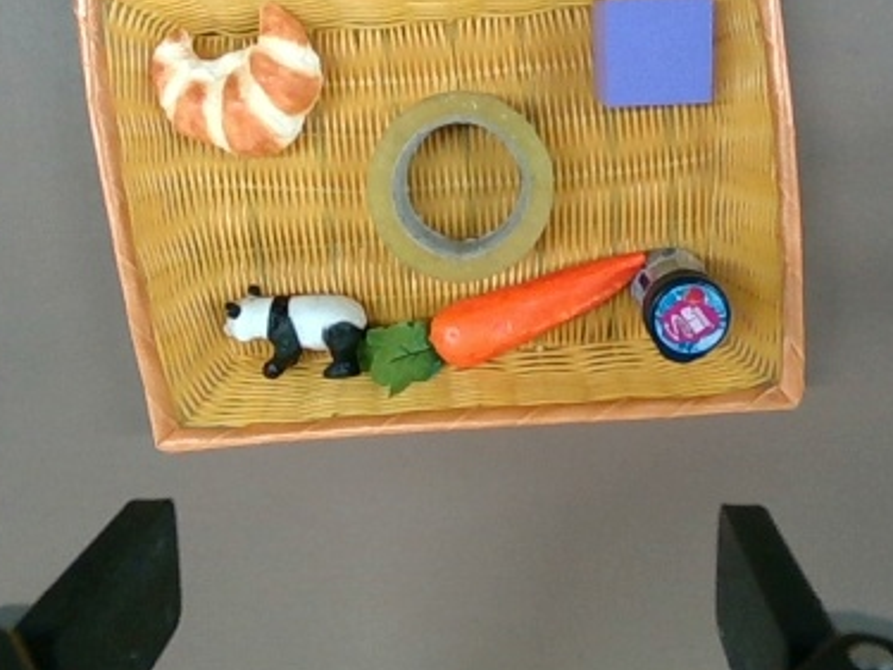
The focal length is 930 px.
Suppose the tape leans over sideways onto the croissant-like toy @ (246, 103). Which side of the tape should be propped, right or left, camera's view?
left
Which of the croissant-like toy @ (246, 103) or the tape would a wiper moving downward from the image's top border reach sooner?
the croissant-like toy
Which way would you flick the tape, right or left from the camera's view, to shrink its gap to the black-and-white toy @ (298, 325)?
left
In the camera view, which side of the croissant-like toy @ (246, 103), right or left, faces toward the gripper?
right
